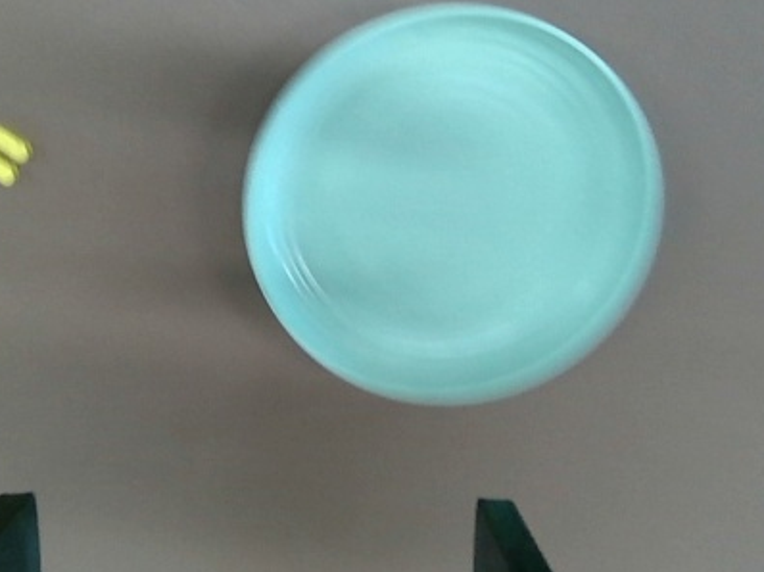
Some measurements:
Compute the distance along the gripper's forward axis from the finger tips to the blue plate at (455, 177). 8.5 inches
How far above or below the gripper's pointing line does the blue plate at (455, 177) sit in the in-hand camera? 2.7 inches up
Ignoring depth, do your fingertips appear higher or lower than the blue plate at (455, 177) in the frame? lower
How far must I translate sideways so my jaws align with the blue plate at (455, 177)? 3.3 inches right
